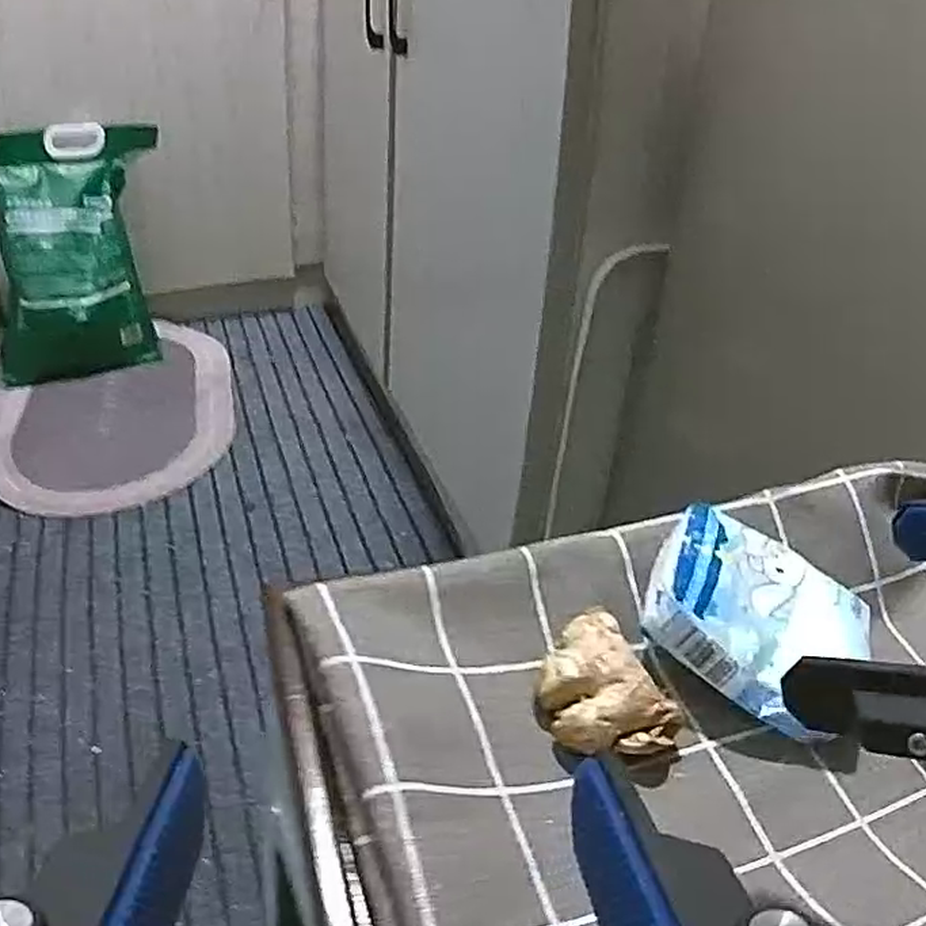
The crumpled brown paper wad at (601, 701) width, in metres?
0.033 m.
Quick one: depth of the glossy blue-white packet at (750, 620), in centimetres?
23.2 cm.
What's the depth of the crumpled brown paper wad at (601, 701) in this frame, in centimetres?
21.8 cm.
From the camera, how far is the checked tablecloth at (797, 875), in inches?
7.4 in.
